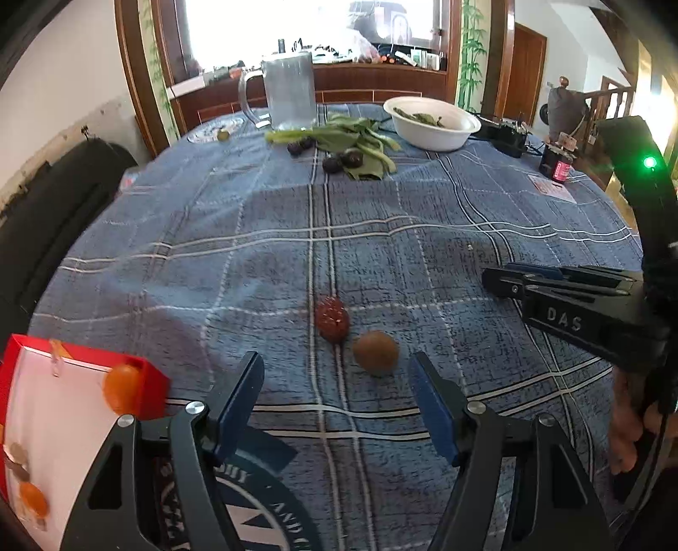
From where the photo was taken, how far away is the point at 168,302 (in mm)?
165

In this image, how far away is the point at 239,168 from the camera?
0.308m

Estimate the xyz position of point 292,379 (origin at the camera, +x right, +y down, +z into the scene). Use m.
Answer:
(-0.024, 0.050, 0.135)

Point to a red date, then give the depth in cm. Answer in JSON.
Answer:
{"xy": [332, 324], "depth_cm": 15.0}

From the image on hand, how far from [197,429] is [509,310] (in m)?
0.196

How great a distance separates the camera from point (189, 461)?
0.048 meters

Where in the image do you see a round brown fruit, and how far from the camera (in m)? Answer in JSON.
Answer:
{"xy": [376, 353], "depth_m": 0.130}

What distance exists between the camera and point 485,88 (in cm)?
79.9

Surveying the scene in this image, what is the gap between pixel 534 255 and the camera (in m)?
0.190

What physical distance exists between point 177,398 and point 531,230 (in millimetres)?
343

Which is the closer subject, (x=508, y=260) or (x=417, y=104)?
(x=508, y=260)

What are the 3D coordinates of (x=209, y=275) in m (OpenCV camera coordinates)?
(-0.100, -0.009, 0.191)

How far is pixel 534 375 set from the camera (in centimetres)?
12.6

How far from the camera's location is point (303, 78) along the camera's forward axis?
0.298 metres

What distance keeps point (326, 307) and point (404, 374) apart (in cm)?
6.1

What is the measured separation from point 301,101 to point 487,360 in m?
0.411

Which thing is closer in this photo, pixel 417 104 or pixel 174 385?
pixel 174 385

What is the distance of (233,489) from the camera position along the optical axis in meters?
0.099

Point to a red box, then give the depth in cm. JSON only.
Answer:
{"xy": [144, 373], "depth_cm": 11.3}

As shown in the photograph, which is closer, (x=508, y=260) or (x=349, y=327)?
(x=349, y=327)
